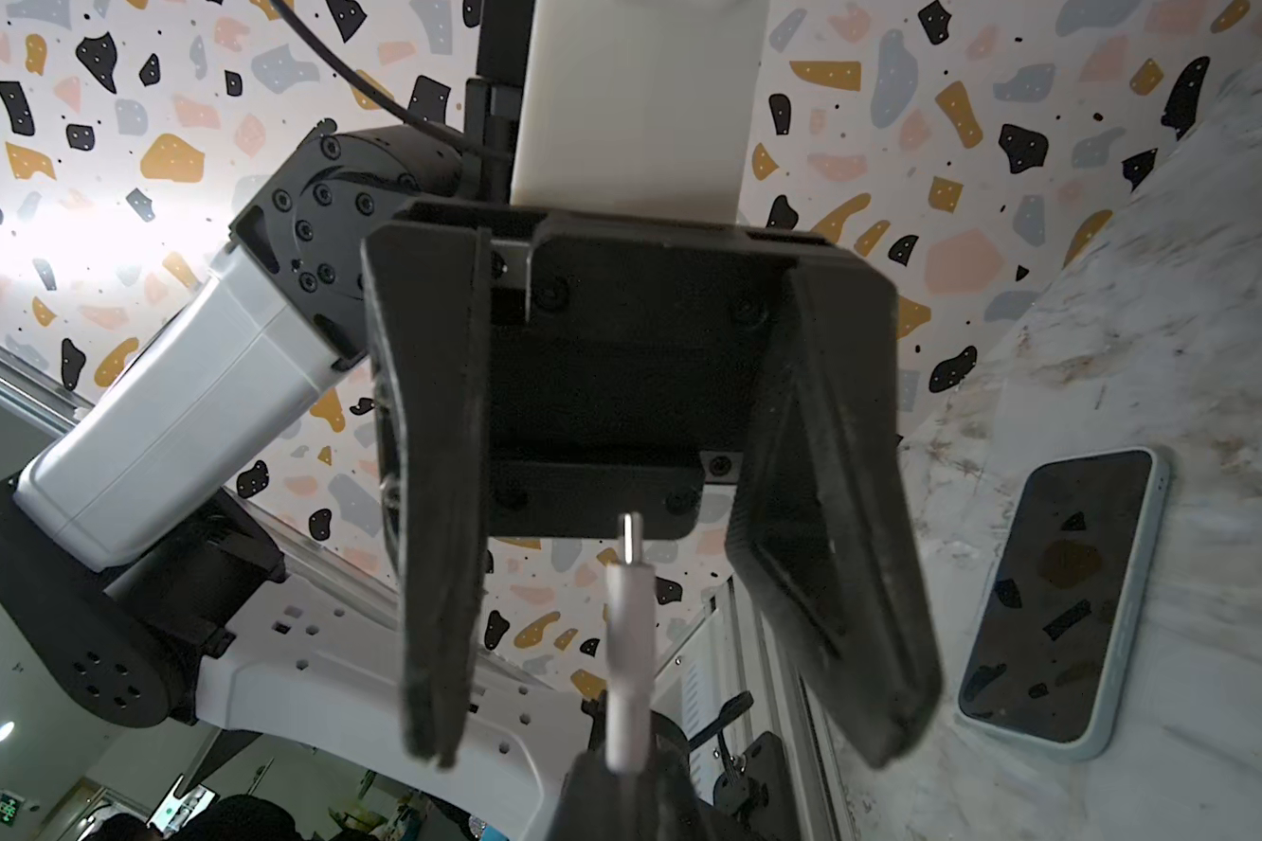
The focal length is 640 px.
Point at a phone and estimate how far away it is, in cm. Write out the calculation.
Location: (1052, 647)
Edge pixels: (1026, 746), (1099, 453)
Size in pixels = √((1099 - 1026)² + (746 - 453)²) = 302 px
Physical size ≈ 14.9 cm
Distance from the camera = focal length × physical size / size in pixels = 640 × 14.9 / 302 = 31.6 cm
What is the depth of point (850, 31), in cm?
49.9
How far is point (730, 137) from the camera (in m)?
0.11
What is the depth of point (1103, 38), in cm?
48.3
